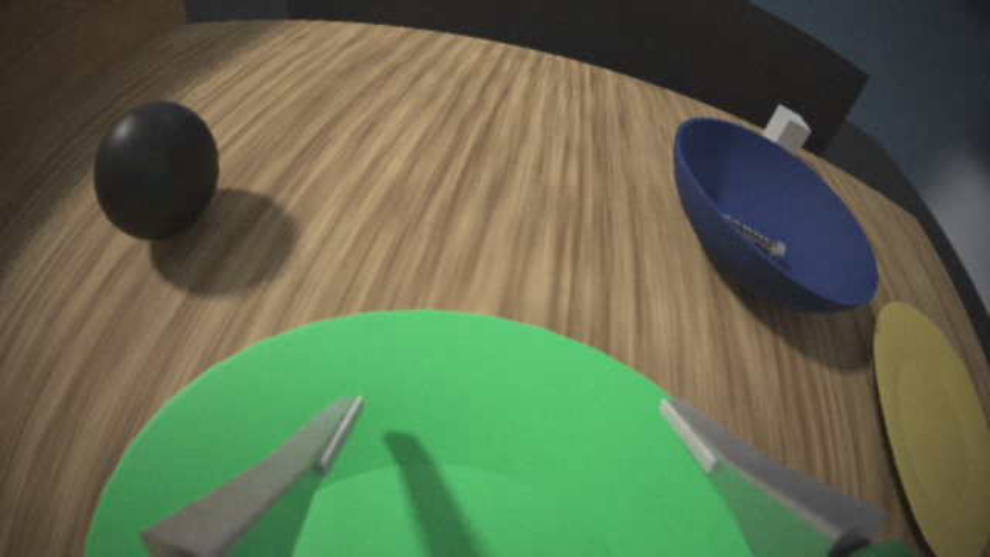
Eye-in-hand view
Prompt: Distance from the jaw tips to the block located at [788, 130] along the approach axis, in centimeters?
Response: Roughly 21.0 centimeters.

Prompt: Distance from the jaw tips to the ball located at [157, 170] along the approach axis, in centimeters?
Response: Roughly 2.5 centimeters.

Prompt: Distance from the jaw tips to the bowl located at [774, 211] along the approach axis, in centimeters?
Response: Roughly 13.6 centimeters.

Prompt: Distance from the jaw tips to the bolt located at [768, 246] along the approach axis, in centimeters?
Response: Roughly 9.6 centimeters.

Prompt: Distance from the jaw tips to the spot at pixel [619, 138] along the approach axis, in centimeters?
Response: Roughly 18.2 centimeters.

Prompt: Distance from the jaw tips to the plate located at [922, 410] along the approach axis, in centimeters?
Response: Roughly 2.9 centimeters.

